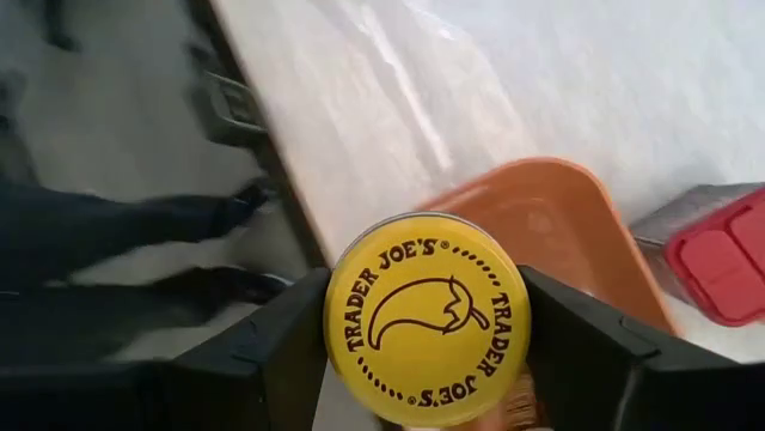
So how far away from us is the yellow-lidded jar located at (427,314) in this picture? I need it in inches. Tell me briefly.
Estimated at 3.5 in.
The orange bin located at (562,228) sits on which side of the fingers, left or right? Tell me briefly.
Right!
How far away from the viewer does the orange bin located at (562,228) sit? I need it in inches. Tell me briefly.
10.3 in.
